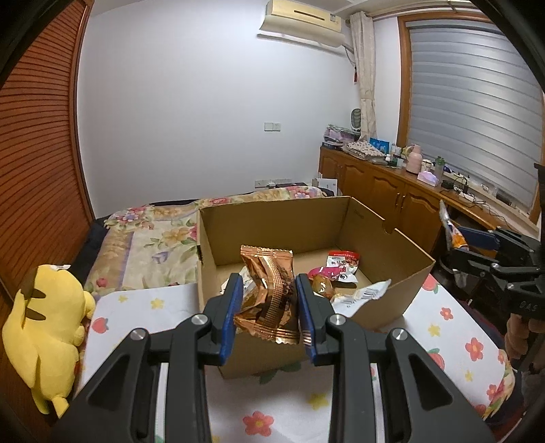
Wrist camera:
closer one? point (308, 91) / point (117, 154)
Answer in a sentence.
Point (117, 154) is closer.

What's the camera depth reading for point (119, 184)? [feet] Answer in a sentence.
It's roughly 5.3ft from the lens.

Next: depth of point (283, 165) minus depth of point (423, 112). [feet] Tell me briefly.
Around 2.9ft deeper.

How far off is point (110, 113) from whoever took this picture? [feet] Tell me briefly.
About 4.1ft.

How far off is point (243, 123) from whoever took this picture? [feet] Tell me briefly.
5.9ft or so.

